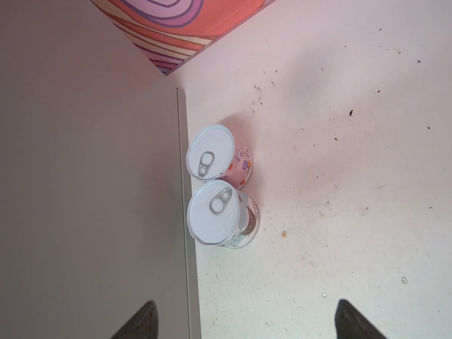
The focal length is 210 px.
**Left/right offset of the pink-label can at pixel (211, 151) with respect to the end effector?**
1.5 inches left

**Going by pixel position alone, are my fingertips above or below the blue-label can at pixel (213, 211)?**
below

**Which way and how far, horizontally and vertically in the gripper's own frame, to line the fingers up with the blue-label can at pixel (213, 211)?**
1.3 inches left, then 1.9 inches down

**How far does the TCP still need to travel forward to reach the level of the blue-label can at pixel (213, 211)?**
about 6.2 inches

